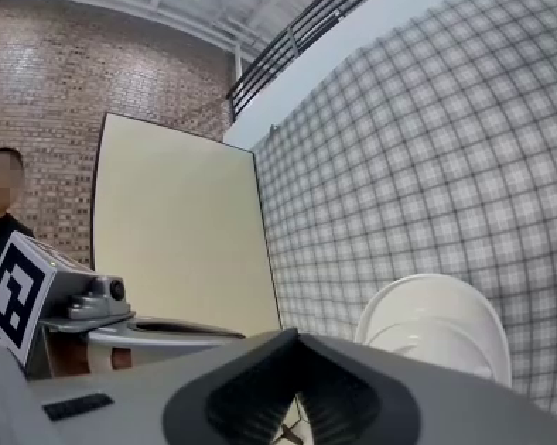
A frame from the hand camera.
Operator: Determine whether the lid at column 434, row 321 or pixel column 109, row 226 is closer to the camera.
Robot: The lid at column 434, row 321.
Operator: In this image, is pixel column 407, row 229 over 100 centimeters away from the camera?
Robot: No.
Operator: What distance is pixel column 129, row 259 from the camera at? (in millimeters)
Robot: Roughly 767 millimeters.
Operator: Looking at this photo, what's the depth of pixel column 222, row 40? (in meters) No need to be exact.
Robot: Roughly 3.34 meters.
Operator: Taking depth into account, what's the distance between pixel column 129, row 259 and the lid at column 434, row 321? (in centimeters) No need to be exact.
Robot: Roughly 101 centimeters.
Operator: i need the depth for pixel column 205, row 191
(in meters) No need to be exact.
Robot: Roughly 1.08 meters.
